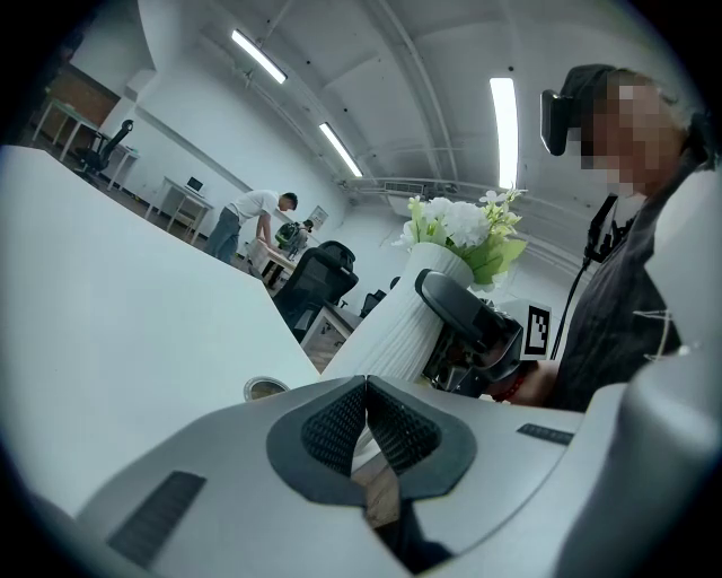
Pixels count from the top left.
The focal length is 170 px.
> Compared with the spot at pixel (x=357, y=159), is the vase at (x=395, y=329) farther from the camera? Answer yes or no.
No
